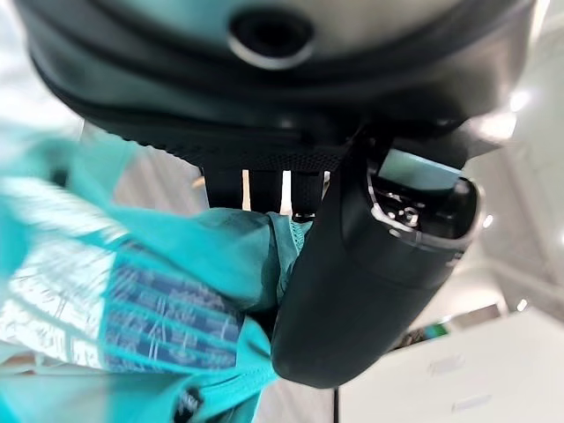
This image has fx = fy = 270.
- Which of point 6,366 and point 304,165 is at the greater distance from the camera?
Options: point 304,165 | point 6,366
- point 6,366
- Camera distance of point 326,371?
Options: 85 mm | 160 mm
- 85 mm
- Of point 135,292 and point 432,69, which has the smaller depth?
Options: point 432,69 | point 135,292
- point 432,69
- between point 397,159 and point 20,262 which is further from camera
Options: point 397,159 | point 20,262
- point 20,262
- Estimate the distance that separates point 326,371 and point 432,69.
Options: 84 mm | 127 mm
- 84 mm
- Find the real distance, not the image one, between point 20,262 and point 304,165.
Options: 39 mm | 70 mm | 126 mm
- 126 mm
